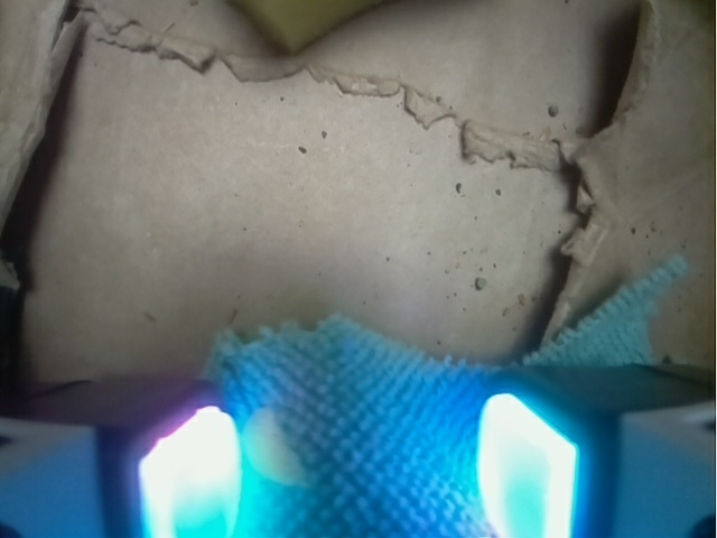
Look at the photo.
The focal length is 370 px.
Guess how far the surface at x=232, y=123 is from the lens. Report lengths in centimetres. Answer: 6.6
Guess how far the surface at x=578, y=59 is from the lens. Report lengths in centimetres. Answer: 7.2
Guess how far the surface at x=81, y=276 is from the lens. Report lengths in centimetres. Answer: 6.2
